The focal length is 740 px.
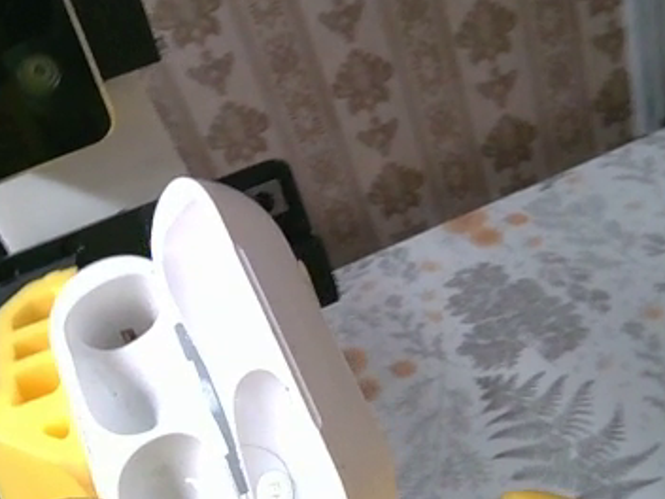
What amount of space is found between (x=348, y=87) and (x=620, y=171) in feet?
0.970

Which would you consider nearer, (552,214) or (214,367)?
(214,367)

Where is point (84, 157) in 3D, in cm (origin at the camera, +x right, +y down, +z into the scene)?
(-6.3, -2.3, 18.3)

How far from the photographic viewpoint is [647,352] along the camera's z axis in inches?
22.71

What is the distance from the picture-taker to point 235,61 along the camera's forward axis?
73.5 centimetres

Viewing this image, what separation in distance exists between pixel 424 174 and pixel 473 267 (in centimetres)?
16.7

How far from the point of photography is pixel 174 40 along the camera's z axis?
2.325 feet

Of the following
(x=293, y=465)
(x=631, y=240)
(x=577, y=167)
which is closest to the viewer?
(x=293, y=465)

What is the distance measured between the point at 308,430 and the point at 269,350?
0.010m

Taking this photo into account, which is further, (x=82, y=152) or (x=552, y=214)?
(x=552, y=214)

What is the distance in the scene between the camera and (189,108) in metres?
0.745

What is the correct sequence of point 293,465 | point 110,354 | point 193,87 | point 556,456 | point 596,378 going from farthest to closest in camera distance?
point 193,87, point 596,378, point 556,456, point 110,354, point 293,465

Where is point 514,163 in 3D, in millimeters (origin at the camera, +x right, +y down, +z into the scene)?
(213, -101, 877)

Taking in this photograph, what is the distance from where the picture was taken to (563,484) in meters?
0.507

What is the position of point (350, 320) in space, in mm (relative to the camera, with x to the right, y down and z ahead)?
(17, 68, 716)

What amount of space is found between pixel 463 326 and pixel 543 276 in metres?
0.089

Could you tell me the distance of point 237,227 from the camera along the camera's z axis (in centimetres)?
9.7

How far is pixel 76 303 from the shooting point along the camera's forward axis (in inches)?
4.62

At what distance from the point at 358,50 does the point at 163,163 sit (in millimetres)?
597

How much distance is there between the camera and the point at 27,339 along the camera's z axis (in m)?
0.138

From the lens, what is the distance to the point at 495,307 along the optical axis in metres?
0.669

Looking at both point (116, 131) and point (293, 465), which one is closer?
point (293, 465)

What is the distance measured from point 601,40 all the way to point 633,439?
48.5cm
